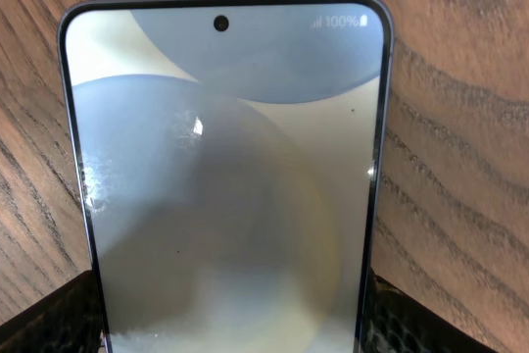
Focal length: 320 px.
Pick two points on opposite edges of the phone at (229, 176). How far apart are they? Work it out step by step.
Actual size ≈ 7.6 cm
Opposite edges: (78, 176), (378, 176)
Apparent size = 378 - 78 = 300 px
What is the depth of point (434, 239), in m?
0.093
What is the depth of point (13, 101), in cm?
8.3
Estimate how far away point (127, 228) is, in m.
0.084
